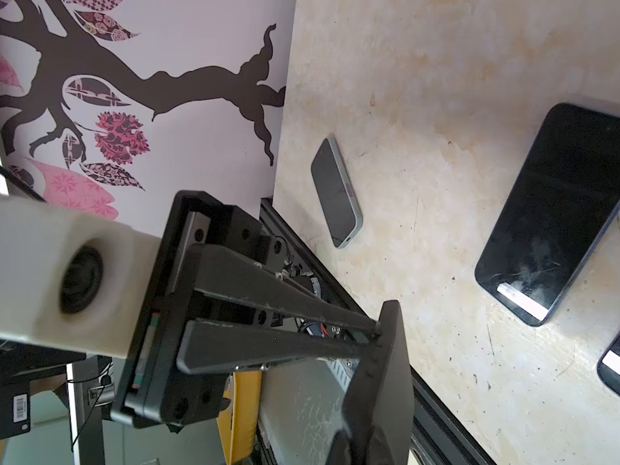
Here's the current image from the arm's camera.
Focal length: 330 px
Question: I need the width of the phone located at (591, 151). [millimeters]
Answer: 68 millimeters

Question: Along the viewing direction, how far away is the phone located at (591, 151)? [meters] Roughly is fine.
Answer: The depth is 0.22 meters.

